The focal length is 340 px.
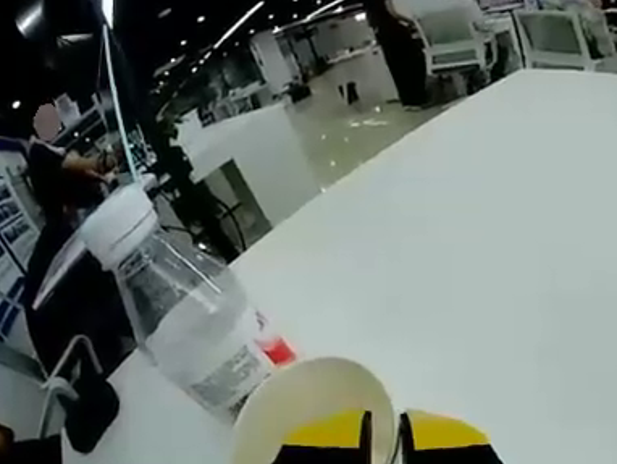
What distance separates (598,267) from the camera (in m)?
0.181

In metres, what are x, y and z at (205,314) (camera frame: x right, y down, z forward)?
(-0.043, 0.032, 0.134)

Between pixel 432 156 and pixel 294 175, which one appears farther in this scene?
pixel 294 175

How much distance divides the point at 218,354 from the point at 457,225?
24.9 centimetres

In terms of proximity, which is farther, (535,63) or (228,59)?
(228,59)

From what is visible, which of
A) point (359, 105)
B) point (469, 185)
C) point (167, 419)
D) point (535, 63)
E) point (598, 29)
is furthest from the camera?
point (359, 105)

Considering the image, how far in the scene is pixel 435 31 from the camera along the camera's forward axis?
2166 mm

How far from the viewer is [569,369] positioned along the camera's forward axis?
14.1 centimetres

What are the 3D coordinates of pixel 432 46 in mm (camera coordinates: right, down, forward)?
(879, -1496, 2286)

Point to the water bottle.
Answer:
[184,307]

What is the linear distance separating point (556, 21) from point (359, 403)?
89.44 inches

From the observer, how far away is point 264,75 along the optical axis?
5280 millimetres

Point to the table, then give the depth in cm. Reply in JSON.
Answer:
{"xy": [588, 288], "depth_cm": 17.4}

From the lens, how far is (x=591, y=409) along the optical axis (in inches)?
4.51

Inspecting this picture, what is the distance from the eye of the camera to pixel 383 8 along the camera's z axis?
2735mm

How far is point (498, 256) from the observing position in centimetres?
24.2

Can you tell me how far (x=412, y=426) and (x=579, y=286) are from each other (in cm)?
18.0

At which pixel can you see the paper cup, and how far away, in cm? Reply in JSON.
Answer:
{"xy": [301, 388], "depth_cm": 12.9}

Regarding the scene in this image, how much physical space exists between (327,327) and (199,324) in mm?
155

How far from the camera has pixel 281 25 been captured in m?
5.016
